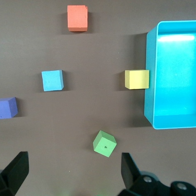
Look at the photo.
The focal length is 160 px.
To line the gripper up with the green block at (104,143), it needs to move 7.7 centimetres right.
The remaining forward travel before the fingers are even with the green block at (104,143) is 37.3 centimetres.
